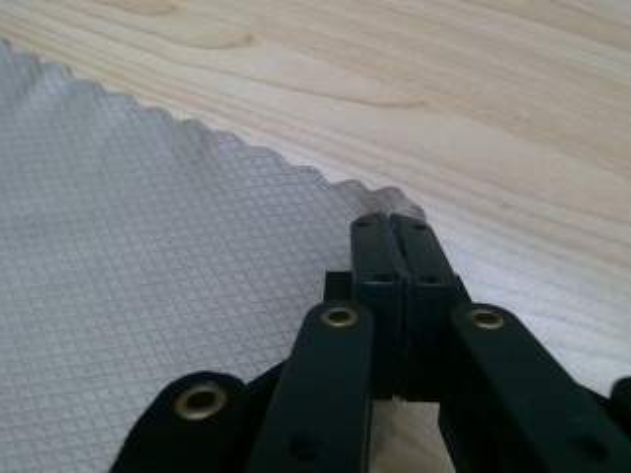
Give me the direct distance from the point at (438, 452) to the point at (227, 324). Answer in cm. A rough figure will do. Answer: roughly 6 centimeters
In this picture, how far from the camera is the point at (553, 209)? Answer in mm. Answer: roughly 121 millimeters
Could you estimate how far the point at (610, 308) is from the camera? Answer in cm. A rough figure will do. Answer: roughly 11 centimeters
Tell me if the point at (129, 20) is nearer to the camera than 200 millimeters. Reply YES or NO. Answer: YES
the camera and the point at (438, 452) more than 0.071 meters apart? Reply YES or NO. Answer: YES
